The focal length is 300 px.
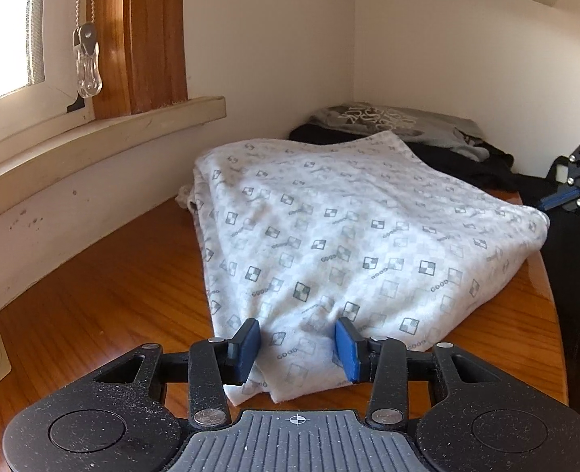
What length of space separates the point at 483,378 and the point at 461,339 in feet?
0.341

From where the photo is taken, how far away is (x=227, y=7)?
31.4cm

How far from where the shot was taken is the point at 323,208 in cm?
20.9

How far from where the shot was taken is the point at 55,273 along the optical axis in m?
0.226

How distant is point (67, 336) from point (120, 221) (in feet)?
0.523

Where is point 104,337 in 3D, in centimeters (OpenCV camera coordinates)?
(-12.5, 6.6, 16.7)

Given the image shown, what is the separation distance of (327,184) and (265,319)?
0.422 feet

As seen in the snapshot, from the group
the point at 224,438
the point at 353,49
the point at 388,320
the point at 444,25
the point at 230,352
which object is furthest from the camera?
the point at 353,49

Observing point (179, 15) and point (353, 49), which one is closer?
point (179, 15)

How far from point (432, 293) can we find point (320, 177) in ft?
0.438

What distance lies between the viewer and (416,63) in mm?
632

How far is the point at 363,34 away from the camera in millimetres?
654

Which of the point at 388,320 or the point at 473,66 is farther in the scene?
the point at 473,66

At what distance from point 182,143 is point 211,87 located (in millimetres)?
85

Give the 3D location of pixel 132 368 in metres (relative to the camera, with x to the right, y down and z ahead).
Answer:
(-0.048, 0.040, 0.077)

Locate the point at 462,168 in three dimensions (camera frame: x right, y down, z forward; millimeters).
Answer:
(257, -104, 393)

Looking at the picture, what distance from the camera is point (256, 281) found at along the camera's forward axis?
0.556 ft

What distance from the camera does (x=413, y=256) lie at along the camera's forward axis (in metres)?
0.171

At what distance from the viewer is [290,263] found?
17.6 cm

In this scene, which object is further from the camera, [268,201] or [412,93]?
[412,93]

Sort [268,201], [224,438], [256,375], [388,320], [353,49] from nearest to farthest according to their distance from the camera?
[224,438]
[256,375]
[388,320]
[268,201]
[353,49]

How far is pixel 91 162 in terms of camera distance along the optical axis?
21.3 cm

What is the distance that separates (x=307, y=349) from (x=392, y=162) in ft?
0.807
